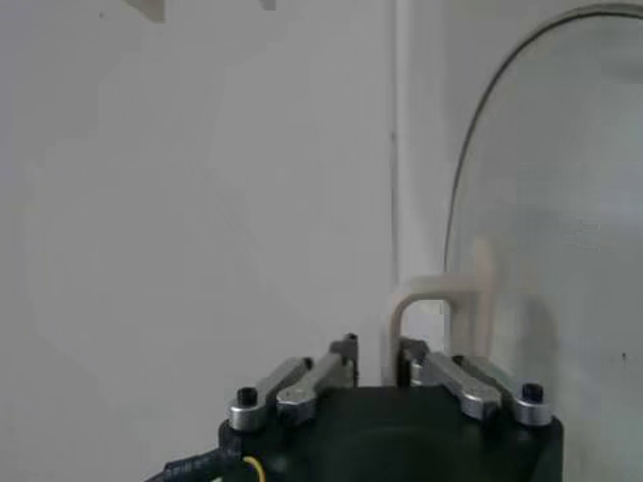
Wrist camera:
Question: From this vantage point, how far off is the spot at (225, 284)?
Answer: Roughly 53.3 cm.

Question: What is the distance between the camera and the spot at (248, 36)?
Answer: Looks like 47.9 cm.

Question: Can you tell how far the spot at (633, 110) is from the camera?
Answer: The depth is 14.1 cm.

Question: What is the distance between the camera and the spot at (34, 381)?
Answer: Roughly 55.3 cm.

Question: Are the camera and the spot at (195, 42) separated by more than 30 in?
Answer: no

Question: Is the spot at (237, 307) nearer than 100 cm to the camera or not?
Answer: yes

